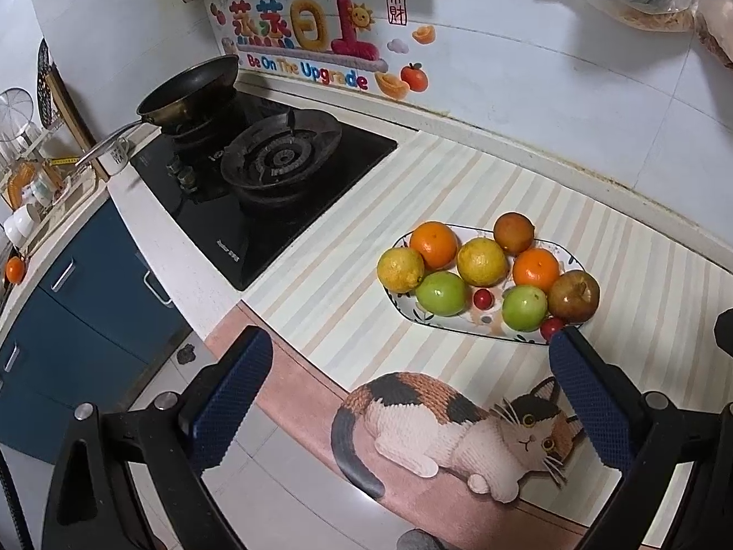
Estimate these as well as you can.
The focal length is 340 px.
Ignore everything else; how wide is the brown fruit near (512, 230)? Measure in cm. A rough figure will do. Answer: 6 cm.
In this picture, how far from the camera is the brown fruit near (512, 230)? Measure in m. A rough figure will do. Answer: 0.42 m.
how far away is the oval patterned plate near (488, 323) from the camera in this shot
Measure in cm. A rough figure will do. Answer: 41 cm.
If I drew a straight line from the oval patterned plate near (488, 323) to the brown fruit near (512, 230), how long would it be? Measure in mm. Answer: 121 mm.
